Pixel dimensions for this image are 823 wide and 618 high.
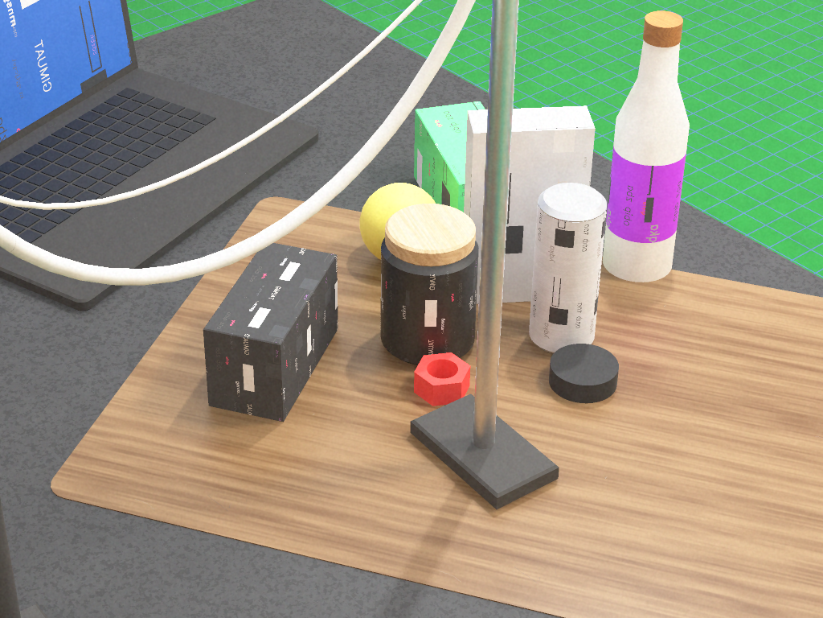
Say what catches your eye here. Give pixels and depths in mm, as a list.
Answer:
- can [567, 265]: 1302 mm
- bottle [648, 160]: 1373 mm

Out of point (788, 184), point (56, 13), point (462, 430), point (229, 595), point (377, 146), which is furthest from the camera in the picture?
point (788, 184)

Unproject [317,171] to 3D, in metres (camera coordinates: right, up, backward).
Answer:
(-0.088, 0.128, -1.584)

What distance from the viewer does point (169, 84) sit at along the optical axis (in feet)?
5.555

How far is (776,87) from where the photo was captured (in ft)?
11.217

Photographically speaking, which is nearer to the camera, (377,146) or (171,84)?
(377,146)

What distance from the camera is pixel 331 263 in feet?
4.358

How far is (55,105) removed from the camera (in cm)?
163.1

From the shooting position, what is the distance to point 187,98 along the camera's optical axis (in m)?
1.671

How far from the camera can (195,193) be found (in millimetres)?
1528

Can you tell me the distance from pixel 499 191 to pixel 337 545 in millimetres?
273

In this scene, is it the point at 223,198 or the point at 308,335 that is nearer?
the point at 308,335

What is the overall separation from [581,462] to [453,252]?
0.185m

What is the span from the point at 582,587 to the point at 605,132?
2.194m

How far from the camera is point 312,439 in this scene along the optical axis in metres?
1.268

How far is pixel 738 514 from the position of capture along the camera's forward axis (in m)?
1.208

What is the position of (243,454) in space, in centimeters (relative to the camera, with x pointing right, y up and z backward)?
(-12.5, -10.8, -125.4)

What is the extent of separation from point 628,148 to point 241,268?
0.344 metres
